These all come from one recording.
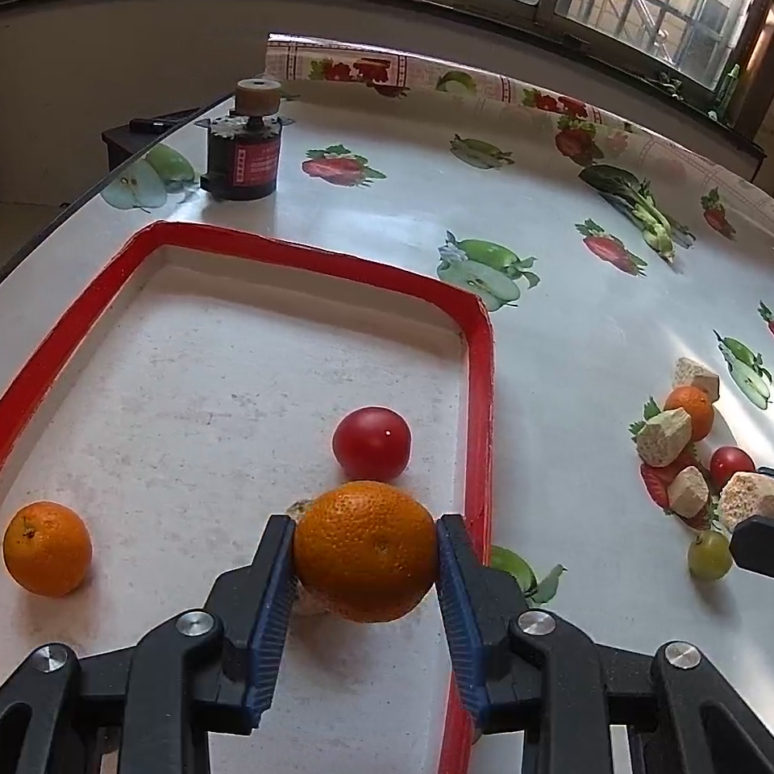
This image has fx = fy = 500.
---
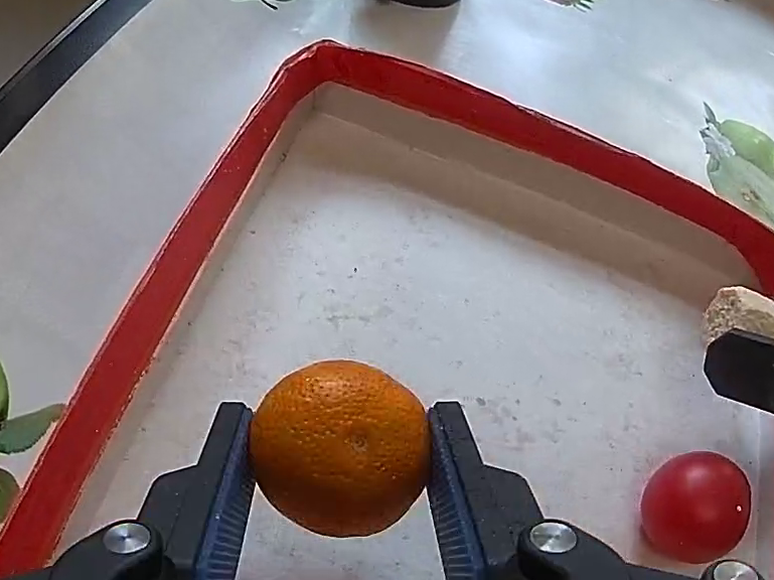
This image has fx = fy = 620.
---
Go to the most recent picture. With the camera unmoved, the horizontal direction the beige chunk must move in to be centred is left.
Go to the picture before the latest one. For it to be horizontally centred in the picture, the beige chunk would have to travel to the left.
